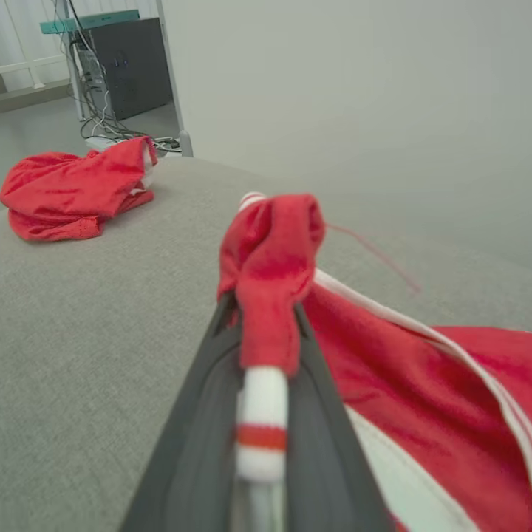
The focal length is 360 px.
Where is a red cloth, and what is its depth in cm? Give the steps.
Position in the image: (66, 191)
Endpoints: (4, 205), (142, 183)
Span in the image = sqrt((142 - 4)^2 + (205 - 183)^2) = 140 px
True span ≈ 14.2 cm
Depth = focal length * true span / span in the image = 360 * 14.2 / 140 = 36.5 cm
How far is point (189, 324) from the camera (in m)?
0.26
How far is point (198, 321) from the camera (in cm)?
26.1
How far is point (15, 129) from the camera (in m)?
2.16
